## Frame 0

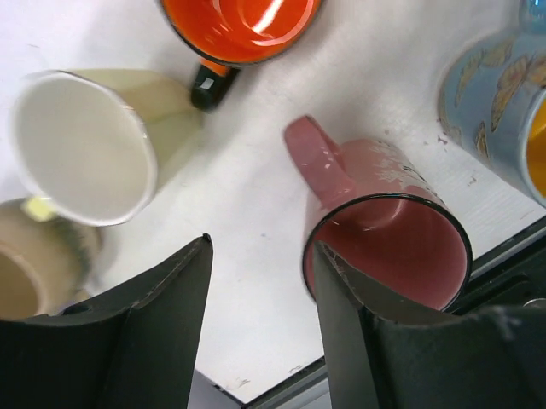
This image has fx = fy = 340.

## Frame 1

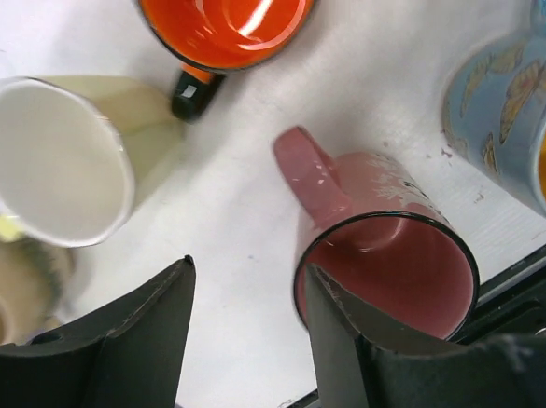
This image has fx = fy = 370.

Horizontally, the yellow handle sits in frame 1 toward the left.
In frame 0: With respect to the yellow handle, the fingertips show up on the right side of the frame.
